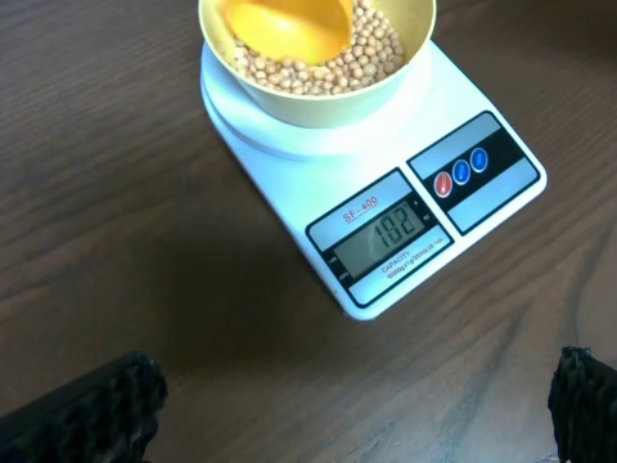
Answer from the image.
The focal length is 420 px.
forward gap from the gripper tips along the approach axis to the bowl seen at (x=321, y=111): 0.150 meters
the scale seen at (x=390, y=188) left/right of gripper: Right
the yellow plastic scoop seen at (x=298, y=30) distance along gripper axis: 0.193 meters
forward reach from the gripper tips to the display seen at (x=396, y=226): 0.145 meters
